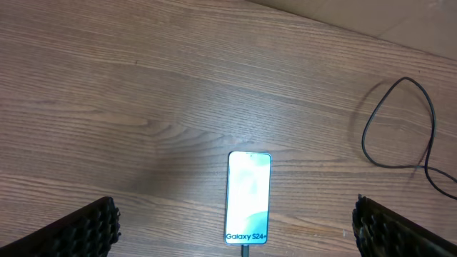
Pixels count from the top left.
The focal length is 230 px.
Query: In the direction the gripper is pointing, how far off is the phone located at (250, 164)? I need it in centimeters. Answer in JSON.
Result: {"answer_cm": 26.5}
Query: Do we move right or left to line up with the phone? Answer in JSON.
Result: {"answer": "right"}
